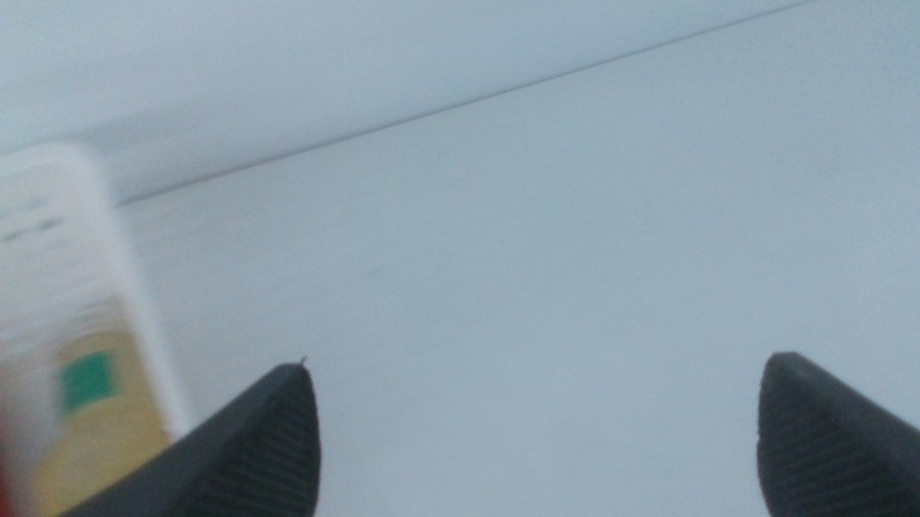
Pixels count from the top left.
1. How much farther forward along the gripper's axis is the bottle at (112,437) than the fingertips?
204mm
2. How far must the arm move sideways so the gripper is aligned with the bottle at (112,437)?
204mm to the left
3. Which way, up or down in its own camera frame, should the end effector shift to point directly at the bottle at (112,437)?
Down
